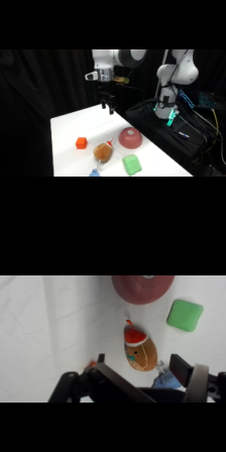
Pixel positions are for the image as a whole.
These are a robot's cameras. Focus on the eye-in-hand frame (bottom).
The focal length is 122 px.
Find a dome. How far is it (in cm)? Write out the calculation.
Location: (142, 288)
Opposite edges: (115, 290), (166, 290)
Size in the image = 166 − 115 = 51 px
Physical size ≈ 13.6 cm
Depth = focal length × physical size / size in the image = 122 × 13.6 / 51 = 32.5 cm
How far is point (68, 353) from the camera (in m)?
0.405
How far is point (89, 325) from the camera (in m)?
0.380
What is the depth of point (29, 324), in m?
0.365
